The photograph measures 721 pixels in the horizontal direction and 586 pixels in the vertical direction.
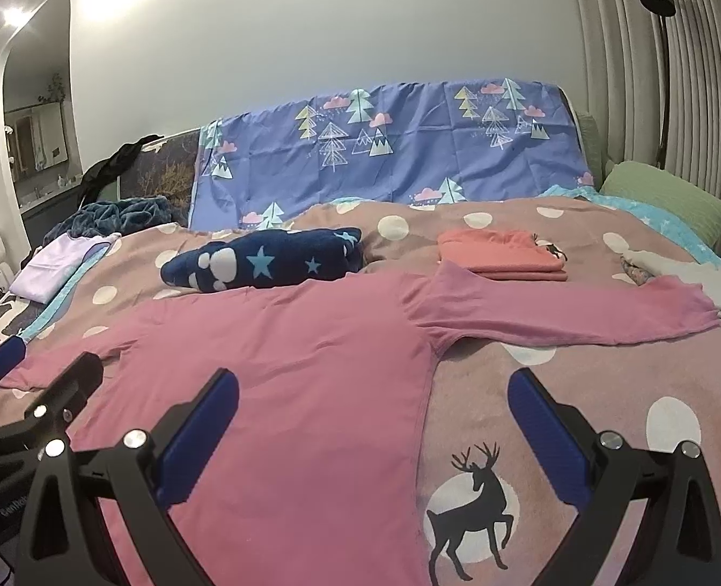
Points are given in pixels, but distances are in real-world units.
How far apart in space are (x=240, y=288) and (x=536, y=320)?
0.464m

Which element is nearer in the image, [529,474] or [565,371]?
[529,474]

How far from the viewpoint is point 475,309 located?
35.7 cm

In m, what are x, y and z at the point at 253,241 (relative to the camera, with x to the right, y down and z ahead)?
(-0.195, -0.091, 0.572)

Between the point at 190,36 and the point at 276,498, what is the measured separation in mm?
1752

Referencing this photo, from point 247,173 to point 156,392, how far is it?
985 mm

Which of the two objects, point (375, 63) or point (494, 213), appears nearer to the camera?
point (494, 213)

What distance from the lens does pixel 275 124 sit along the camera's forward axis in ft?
3.562

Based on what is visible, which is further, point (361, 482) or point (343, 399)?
point (343, 399)

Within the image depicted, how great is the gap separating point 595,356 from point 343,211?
67.8 centimetres

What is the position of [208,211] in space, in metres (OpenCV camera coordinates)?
(-0.537, -0.282, 1.049)

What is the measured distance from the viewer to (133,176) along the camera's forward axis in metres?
1.134

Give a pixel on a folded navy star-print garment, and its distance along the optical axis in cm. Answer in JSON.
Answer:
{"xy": [263, 260], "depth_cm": 55.4}

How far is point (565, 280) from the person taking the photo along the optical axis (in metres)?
0.417

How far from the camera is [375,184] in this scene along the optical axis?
1065mm

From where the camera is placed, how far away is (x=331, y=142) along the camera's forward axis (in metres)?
1.068

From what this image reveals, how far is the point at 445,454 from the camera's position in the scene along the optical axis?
22.9 cm

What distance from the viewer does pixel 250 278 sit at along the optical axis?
0.564 meters
